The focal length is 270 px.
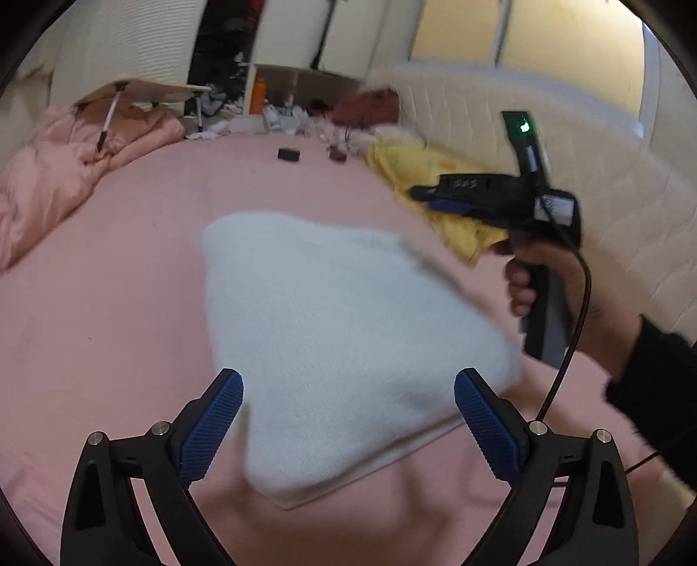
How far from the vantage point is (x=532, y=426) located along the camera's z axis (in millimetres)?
63

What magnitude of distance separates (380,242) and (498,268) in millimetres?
291

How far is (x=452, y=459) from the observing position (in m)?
0.177

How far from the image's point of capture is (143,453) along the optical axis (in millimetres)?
50

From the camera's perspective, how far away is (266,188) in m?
0.516

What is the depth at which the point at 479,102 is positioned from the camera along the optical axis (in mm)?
698

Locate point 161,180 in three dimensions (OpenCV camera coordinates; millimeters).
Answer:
(-443, -270, 481)

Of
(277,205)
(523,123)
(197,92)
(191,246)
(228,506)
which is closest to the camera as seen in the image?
(228,506)

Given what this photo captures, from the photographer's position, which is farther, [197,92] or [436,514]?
[197,92]

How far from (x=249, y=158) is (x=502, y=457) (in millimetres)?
854

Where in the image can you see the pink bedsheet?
[109,304]

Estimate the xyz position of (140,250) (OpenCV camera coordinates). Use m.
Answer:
(-0.290, -0.062, 0.288)

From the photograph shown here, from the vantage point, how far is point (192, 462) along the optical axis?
0.198 ft

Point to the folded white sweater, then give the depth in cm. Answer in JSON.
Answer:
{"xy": [343, 340], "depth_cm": 16.2}

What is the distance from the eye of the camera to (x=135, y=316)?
212mm

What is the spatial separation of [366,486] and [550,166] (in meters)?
0.884

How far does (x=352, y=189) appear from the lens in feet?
2.006

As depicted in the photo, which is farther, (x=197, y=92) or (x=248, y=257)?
(x=197, y=92)

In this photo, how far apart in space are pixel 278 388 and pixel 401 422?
0.243 feet
